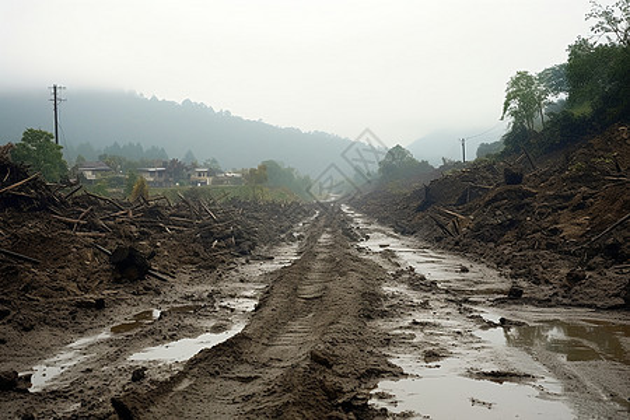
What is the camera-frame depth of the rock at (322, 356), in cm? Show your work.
Edge pixels: (309, 352), (333, 362)
Physical size across the view ≈ 31.3 cm
Size in pixels = √((333 − 309)² + (362 − 352)²) = 26 px
Focal length ≈ 510 px
Depth = focal length × physical size ÷ size in pixels = 510 × 31.3 ÷ 26 = 614.0 cm
